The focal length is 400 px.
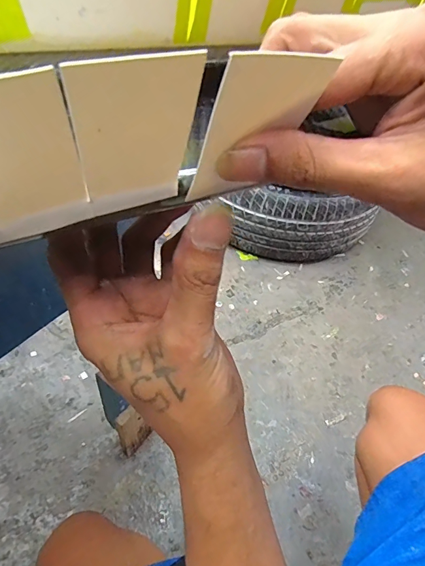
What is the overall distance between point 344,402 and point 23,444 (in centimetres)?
72.7

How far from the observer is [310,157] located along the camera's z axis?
0.142m

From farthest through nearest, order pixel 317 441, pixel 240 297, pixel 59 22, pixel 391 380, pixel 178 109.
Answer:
pixel 240 297 → pixel 391 380 → pixel 317 441 → pixel 59 22 → pixel 178 109

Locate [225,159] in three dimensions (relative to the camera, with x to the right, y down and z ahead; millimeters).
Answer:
(5, -46, 148)

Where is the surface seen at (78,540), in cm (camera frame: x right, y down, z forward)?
(-16.8, 32.3, 49.7)

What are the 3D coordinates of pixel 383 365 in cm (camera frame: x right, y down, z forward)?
(45.3, 21.9, 105.1)

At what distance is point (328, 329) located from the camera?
3.704ft

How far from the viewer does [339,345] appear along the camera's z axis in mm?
1089

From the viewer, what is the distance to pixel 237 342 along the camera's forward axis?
1060 mm

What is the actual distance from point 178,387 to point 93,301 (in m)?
0.061

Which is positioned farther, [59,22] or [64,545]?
[64,545]

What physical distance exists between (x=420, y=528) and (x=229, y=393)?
16.98 inches

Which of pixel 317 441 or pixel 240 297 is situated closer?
pixel 317 441

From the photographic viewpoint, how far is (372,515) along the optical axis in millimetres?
529

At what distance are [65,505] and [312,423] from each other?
1.793ft

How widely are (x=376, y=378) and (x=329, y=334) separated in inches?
6.60

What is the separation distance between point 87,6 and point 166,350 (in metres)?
0.153

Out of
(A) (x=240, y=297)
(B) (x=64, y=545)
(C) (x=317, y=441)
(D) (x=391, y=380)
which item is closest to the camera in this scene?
(B) (x=64, y=545)

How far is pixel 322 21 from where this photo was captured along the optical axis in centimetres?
15.1

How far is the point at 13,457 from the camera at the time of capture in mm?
815

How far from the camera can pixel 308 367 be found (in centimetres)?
101.6

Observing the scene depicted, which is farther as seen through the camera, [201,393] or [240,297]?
[240,297]

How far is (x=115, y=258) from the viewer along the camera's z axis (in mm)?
227
